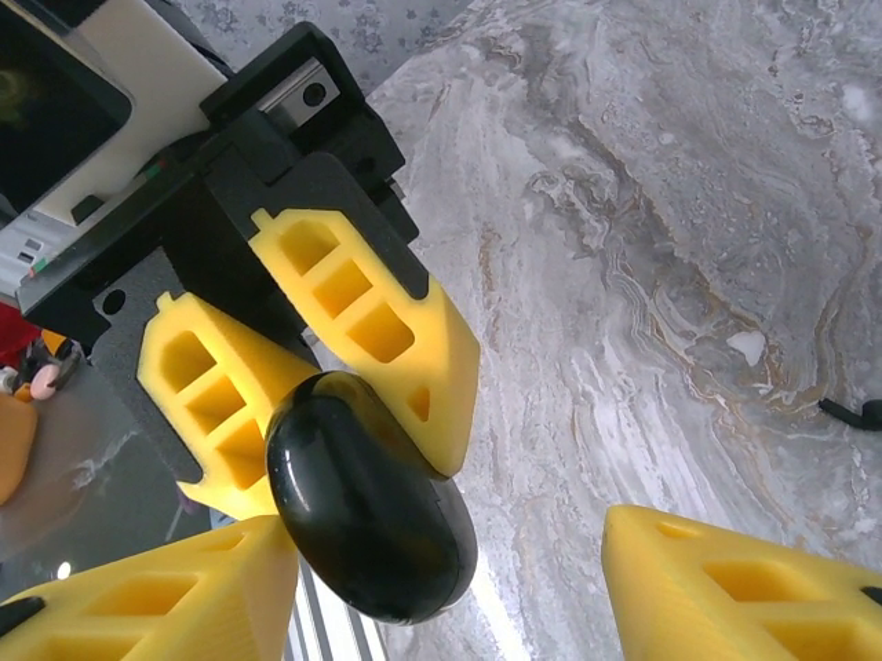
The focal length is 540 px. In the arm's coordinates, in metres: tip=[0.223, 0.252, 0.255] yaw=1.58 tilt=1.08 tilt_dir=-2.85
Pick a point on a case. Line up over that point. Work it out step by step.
Case: at (365, 503)
Where the gripper would land: (448, 534)
Error right in the image ≈ -0.006 m
Error up in the image ≈ 0.003 m
Image right, in the arm's axes = (cos(yaw), sin(yaw)) = (cos(1.58), sin(1.58)) = (-0.009, 1.000)
Image up, in the arm's axes = (-sin(yaw), cos(yaw)) = (-1.000, -0.009)
Move = error right · image right + error up · image up = -0.006 · (-0.009, 1.000) + 0.003 · (-1.000, -0.009) = (-0.003, -0.006) m
Target = tip + move = (0.223, 0.252) + (-0.003, -0.006) = (0.220, 0.246) m
Length of the move = √((-0.003)² + (-0.006)²) = 0.007 m
Lined up before the move (within 0.02 m)? 0.007 < 0.02, so yes
